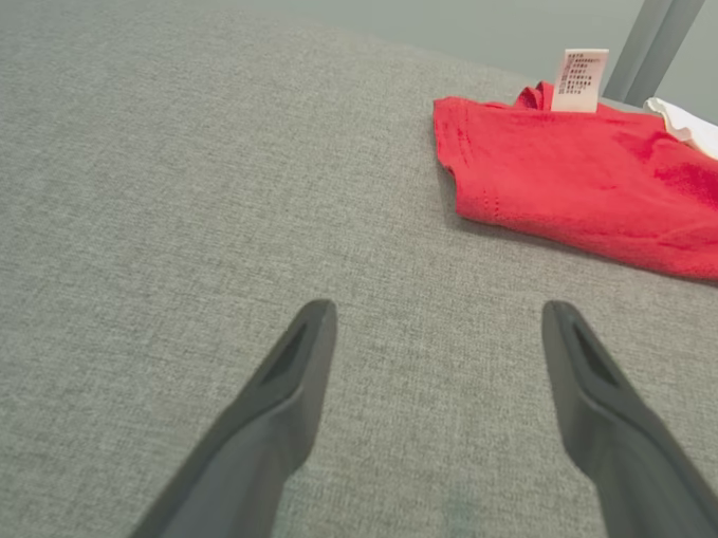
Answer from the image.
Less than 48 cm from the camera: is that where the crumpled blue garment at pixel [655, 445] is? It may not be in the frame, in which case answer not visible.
not visible
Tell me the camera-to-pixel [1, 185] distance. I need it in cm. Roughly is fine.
21 cm
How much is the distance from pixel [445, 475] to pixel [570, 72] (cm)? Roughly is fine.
21 cm
